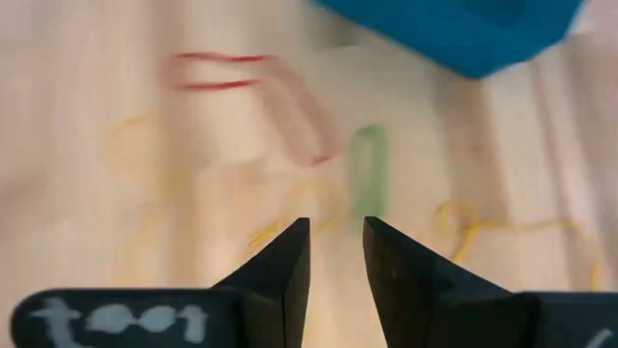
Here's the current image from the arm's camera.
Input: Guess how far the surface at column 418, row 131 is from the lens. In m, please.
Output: Roughly 0.232 metres
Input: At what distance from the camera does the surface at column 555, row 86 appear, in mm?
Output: Roughly 232 millimetres
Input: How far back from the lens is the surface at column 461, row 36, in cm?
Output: Roughly 19.6 centimetres
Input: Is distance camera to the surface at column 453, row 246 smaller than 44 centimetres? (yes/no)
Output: Yes
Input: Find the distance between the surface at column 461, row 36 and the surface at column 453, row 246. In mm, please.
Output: Roughly 140 millimetres
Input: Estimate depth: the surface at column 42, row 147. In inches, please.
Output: Roughly 9.4 inches
